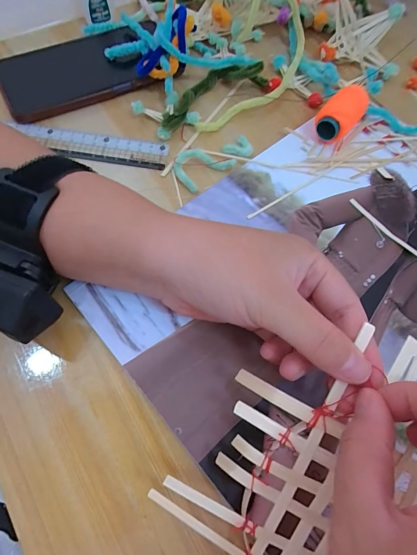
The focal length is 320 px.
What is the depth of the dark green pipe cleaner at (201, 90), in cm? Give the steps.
Endpoints: (163, 116), (263, 64)
Physical size ≈ 10.4 cm
Size in the image = sqrt((263 - 163)^2 + (116 - 64)^2) = 113 px
Depth = focal length * physical size / size in the image = 320 * 10.4 / 113 = 29.5 cm
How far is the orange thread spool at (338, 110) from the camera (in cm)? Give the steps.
Endpoints: (365, 90), (317, 138)
Physical size ≈ 5.9 cm
Size in the image = sqrt((365 - 317)^2 + (138 - 90)^2) = 68 px
Depth = focal length * physical size / size in the image = 320 * 5.9 / 68 = 27.8 cm
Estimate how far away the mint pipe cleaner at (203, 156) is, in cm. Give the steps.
Endpoints: (178, 180), (243, 136)
Physical size ≈ 6.8 cm
Size in the image = sqrt((243 - 178)^2 + (180 - 136)^2) = 78 px
Depth = focal length * physical size / size in the image = 320 * 6.8 / 78 = 27.9 cm
